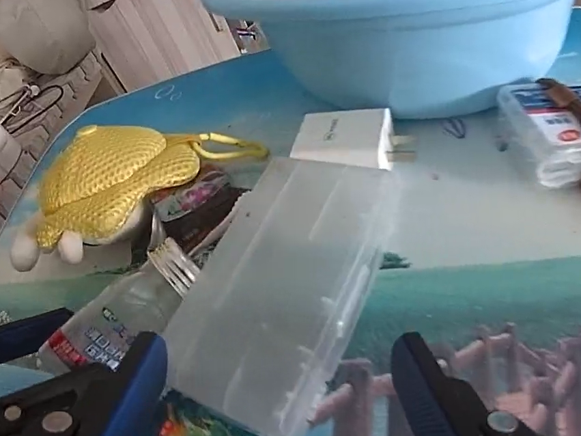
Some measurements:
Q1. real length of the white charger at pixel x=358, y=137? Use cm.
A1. Best guess, 5.6cm.

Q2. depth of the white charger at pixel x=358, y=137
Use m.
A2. It's about 0.190m away.

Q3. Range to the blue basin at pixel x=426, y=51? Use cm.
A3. That's 16.2cm.

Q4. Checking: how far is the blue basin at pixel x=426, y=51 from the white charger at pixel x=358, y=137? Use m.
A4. 0.052m

